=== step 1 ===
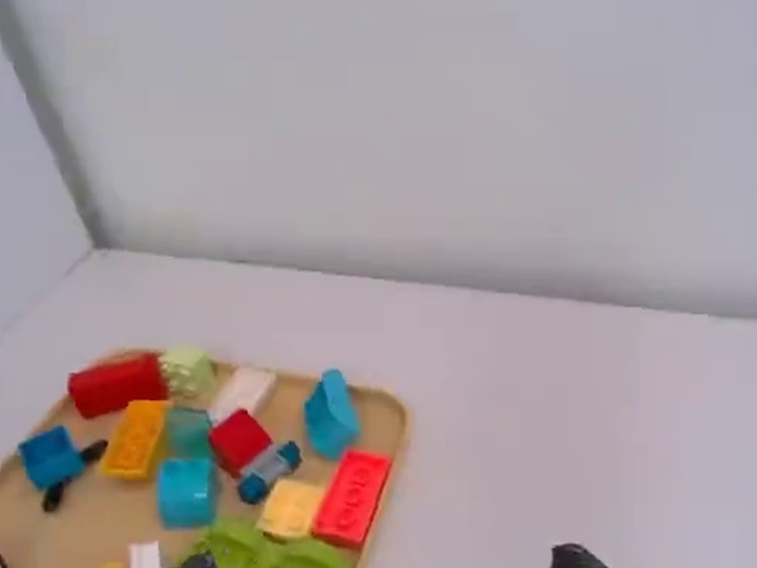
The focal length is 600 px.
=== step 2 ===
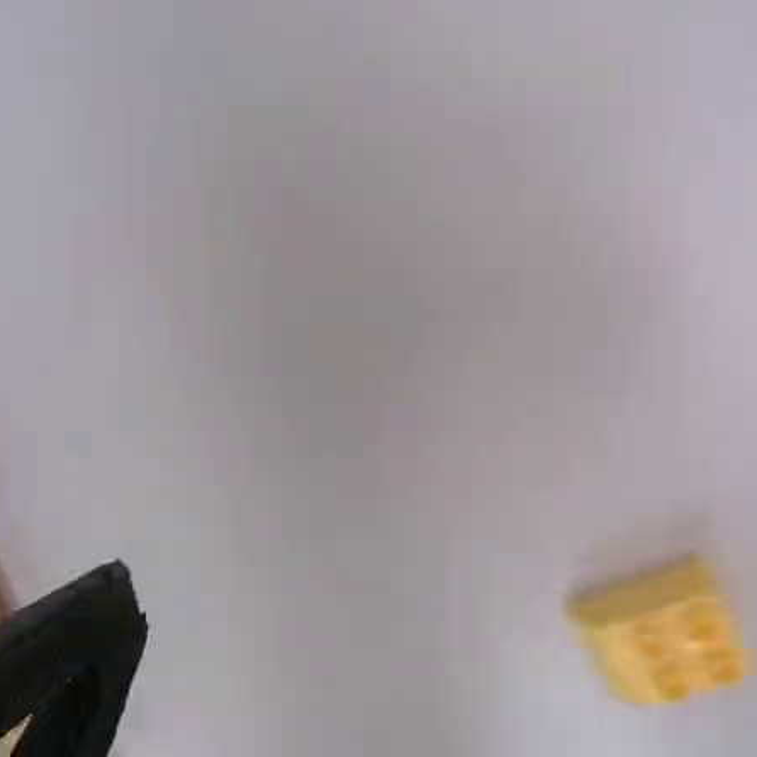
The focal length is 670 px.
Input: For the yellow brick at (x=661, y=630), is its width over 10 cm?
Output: No
